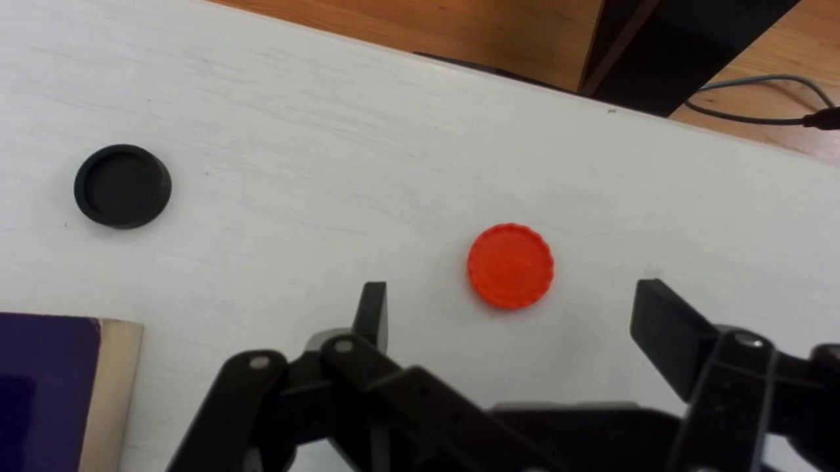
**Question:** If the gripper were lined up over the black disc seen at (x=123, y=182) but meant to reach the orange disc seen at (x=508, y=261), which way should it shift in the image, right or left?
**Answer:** right

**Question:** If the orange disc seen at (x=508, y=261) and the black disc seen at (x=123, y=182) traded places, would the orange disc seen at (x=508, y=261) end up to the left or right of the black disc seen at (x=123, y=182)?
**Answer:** left

